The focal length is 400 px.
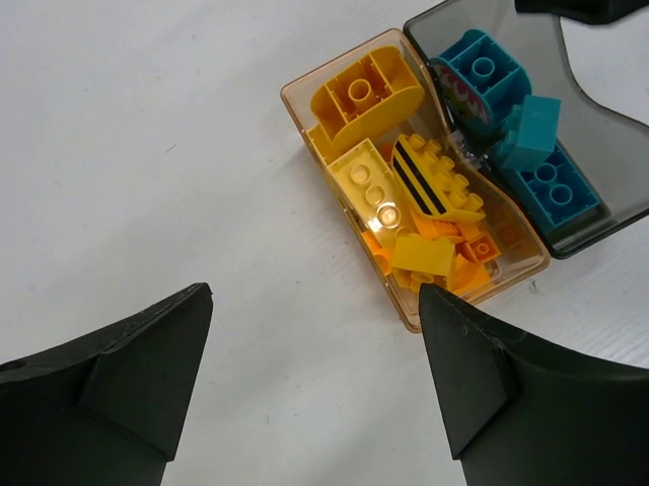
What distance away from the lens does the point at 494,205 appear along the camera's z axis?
9.47 inches

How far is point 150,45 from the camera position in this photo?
1.078ft

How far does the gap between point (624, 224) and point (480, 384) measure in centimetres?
22.4

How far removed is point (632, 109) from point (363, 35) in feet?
0.643

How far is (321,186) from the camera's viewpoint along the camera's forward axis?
0.287 metres

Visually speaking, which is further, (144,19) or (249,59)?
(144,19)

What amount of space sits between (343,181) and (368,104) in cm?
4.8

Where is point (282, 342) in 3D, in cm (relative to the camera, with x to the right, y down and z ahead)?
(-3.1, 6.4, 27.0)

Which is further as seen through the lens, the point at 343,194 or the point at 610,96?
the point at 610,96

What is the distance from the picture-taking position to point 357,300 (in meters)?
0.269

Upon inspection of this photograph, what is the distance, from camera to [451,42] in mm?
292

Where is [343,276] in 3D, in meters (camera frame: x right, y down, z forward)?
(0.011, 0.019, 0.273)

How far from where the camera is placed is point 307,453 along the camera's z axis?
0.255 meters

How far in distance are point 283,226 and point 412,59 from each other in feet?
0.451

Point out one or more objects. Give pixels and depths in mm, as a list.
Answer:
- amber bin (335, 193): 256 mm
- grey bin (598, 142): 266 mm
- black-striped yellow brick (431, 177): 222 mm

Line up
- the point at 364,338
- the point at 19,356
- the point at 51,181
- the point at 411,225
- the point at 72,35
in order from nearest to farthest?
the point at 411,225 → the point at 364,338 → the point at 19,356 → the point at 51,181 → the point at 72,35

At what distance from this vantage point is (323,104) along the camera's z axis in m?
0.233

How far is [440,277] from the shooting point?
21.6 cm
